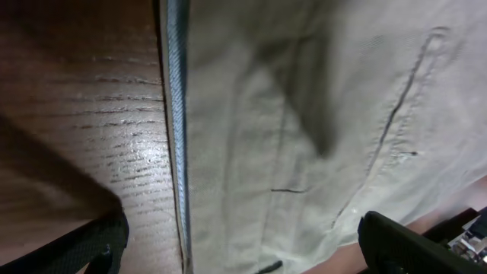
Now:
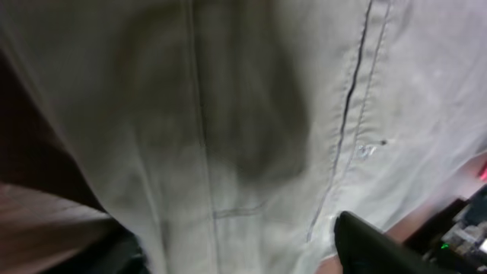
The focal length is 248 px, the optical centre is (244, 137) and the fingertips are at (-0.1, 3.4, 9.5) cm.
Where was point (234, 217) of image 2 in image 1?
[286, 193]
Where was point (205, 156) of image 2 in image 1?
[276, 149]
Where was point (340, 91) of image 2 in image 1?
[387, 108]
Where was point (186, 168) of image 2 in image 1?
[261, 155]
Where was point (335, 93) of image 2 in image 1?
[383, 109]
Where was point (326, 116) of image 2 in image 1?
[371, 127]
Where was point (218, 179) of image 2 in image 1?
[281, 165]
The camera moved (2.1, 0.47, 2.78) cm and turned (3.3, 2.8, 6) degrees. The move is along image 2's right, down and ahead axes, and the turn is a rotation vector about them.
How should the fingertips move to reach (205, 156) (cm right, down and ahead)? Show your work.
Match in image 1: (276, 149)
Lens distortion: small
Corrected for the turn = (276, 149) rotated by (-3.3, -2.8, -6) degrees = (266, 160)
Shift in x = 266 - 205 = 61 px
Pixels from centre = 266 - 244 = 22 px
Depth = (focal length * move right - pixels from centre * move ahead) / shift = (248 * 2.1 - 22 * 2.78) / 61 = (520.8 - 61.16) / 61 = 459.64 / 61 = 7.5 cm
Right of the camera = (x - centre x) * depth / focal length = (205 - 244) * 7.5 / 248 = -1.2 cm
Down from the camera = (y - centre y) * depth / focal length = (156 - 137) * 7.5 / 248 = 0.6 cm
Offset = (right, down, depth) - fingertips = (-1.2, 0.6, 7.5) - (-0.1, 3.4, 9.5) = (-1.1, -2.8, -2.0) cm
If I closed now, would that point be between the fingertips? no
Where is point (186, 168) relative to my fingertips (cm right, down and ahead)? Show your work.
Match in image 1: (261, 155)
Lens distortion: small
Corrected for the turn = (261, 155) rotated by (-3.3, -2.8, -6) degrees = (251, 168)
Shift in x = 251 - 186 = 65 px
Pixels from centre = 251 - 244 = 7 px
Depth = (focal length * move right - pixels from centre * move ahead) / shift = (248 * 2.1 - 7 * 2.78) / 65 = (520.8 - 19.46) / 65 = 501.34 / 65 = 7.7 cm
Right of the camera = (x - centre x) * depth / focal length = (186 - 244) * 7.7 / 248 = -1.8 cm
Down from the camera = (y - centre y) * depth / focal length = (168 - 137) * 7.7 / 248 = 1.0 cm
Offset = (right, down, depth) - fingertips = (-1.8, 1.0, 7.7) - (-0.1, 3.4, 9.5) = (-1.7, -2.4, -1.8) cm
If I closed now, would that point be between the fingertips? no
